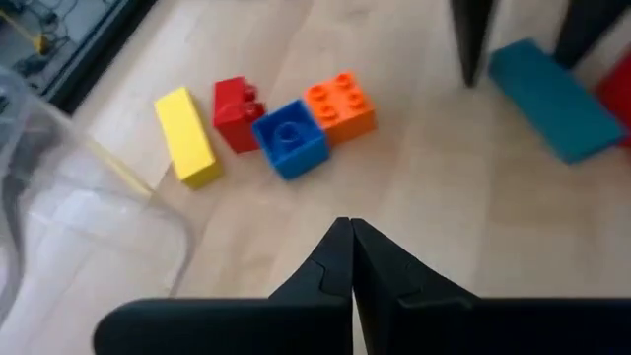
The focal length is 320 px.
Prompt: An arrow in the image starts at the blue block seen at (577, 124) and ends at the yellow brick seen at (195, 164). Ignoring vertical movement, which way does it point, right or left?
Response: Left

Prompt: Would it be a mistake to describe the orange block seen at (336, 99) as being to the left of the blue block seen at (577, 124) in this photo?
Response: No

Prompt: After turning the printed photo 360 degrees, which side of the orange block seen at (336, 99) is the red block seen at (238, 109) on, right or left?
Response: Left

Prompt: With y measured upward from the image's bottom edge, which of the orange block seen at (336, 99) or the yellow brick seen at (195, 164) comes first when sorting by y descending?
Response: The orange block

